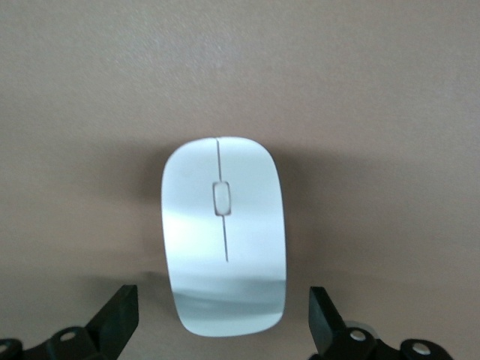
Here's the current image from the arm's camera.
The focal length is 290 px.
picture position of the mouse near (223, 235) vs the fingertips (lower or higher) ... higher
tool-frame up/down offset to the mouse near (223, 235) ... 3.9 centimeters up
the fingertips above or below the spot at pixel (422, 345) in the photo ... above
